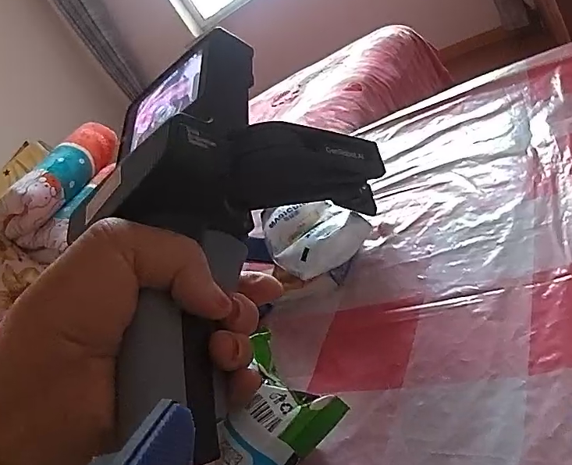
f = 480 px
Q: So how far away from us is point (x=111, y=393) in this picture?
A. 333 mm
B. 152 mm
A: B
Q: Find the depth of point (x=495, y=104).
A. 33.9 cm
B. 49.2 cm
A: A
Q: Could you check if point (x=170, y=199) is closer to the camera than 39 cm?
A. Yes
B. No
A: A
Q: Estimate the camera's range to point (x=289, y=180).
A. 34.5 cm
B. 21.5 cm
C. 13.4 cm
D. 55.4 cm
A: B
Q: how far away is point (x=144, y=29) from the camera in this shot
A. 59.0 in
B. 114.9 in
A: B
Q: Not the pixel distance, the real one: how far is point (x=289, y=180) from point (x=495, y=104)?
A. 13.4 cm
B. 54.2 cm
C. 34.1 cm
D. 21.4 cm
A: D
